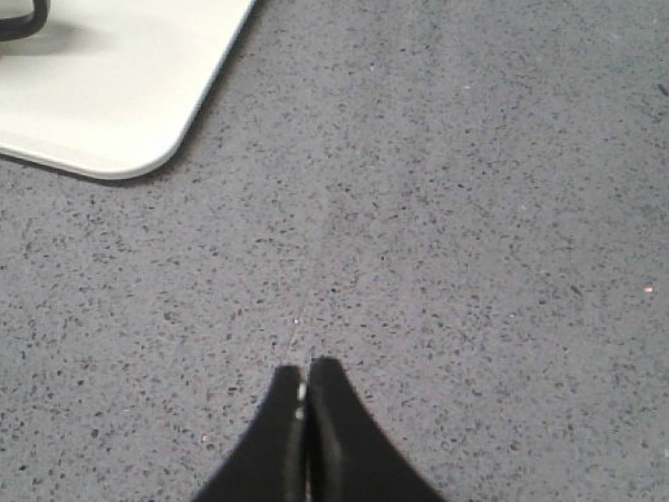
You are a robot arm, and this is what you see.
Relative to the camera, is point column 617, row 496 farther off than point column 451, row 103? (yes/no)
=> No
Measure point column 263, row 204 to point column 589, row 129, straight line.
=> The distance is about 19.8 cm.
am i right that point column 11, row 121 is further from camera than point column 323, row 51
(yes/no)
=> No
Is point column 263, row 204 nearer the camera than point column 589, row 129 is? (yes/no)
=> Yes
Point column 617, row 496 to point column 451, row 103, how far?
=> Straight line: 22.4 cm.
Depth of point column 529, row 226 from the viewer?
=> It's about 33.4 cm away.
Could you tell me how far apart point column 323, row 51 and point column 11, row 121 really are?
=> About 18.7 cm apart.
